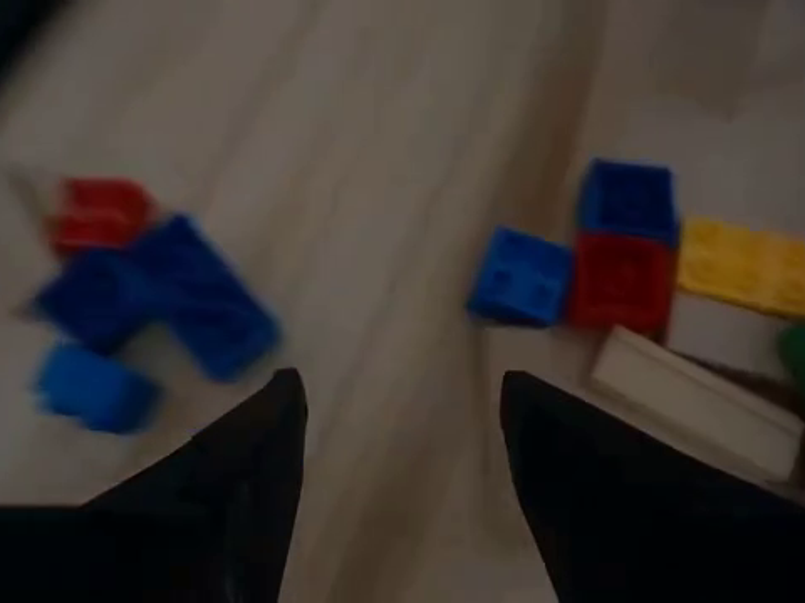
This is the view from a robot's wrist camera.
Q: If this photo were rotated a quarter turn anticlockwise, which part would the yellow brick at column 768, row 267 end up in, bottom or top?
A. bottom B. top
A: B. top
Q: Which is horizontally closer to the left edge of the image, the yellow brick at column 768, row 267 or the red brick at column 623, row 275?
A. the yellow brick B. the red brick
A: B. the red brick
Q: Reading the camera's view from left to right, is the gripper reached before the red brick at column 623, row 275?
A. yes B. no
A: A. yes
